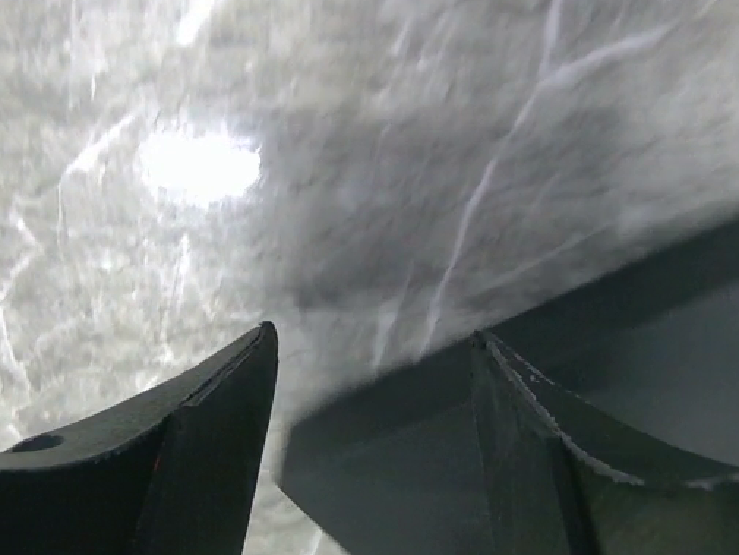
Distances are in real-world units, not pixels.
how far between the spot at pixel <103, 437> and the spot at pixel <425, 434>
Approx. 9.6 centimetres
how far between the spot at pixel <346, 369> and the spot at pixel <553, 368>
Approx. 6.3 centimetres
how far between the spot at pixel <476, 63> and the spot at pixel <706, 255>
Approx. 7.9 centimetres
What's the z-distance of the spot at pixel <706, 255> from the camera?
Approx. 14.6 centimetres
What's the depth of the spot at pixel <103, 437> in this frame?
Approx. 8.0 centimetres
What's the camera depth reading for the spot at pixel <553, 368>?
Approx. 14.9 centimetres
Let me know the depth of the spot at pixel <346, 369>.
Approx. 17.8 centimetres
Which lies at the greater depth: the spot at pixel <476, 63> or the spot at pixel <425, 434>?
The spot at pixel <425, 434>
